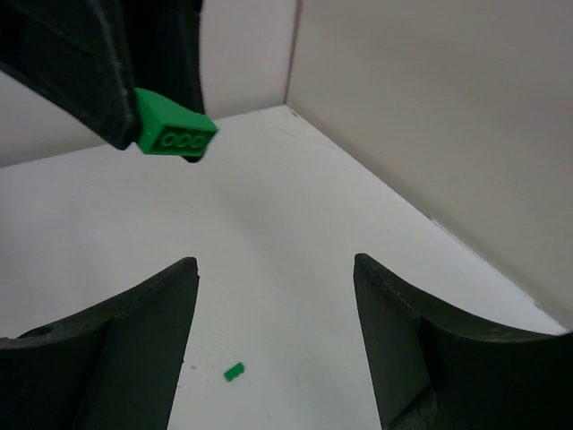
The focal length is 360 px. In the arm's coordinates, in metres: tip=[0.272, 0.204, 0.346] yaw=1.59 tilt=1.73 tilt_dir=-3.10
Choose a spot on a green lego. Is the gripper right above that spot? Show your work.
Green lego: at (175, 130)
Where the gripper would land: below the image
Error right in the image ~ -0.044 m
Error up in the image ~ 0.027 m
Image right, in the arm's axes = (cos(yaw), sin(yaw)) = (cos(1.59), sin(1.59)) = (-0.019, 1.000)
Image up, in the arm's axes = (-sin(yaw), cos(yaw)) = (-1.000, -0.019)
Move = error right * image right + error up * image up = -0.044 * (-0.019, 1.000) + 0.027 * (-1.000, -0.019) = (-0.026, -0.045) m
Goal = tip + move = (0.272, 0.204) + (-0.026, -0.045) = (0.246, 0.159) m
Length of the move = sqrt((-0.026)**2 + (-0.045)**2) = 0.052 m
Lined up (within 0.02 m)? 0.052 >= 0.02, so no
